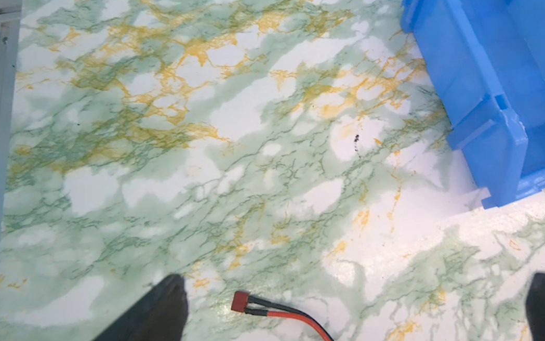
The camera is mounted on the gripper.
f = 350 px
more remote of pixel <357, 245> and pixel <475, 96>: Pixel <357, 245>.
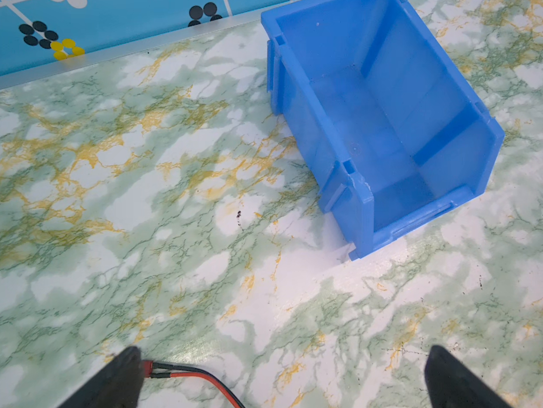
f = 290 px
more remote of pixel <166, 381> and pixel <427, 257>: Pixel <427, 257>.
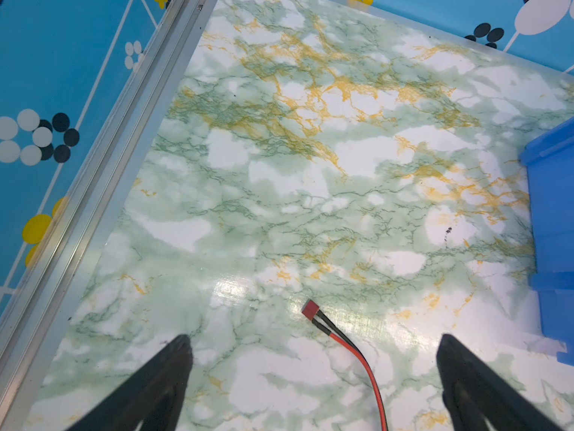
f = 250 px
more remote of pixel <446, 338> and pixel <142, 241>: Pixel <142, 241>.
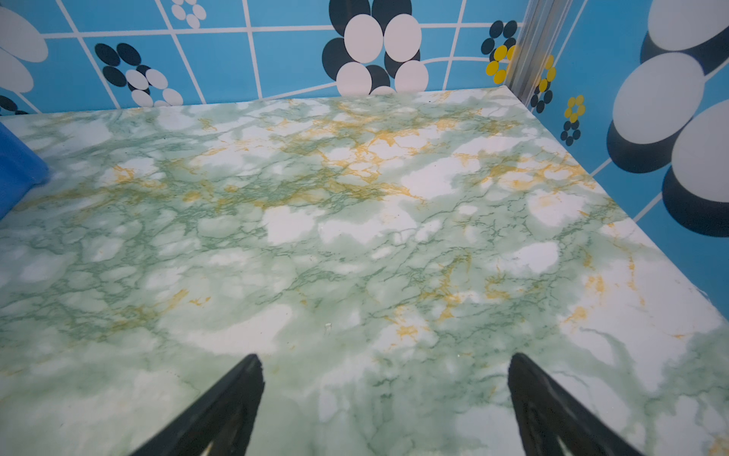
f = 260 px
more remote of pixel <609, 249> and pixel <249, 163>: Pixel <249, 163>.
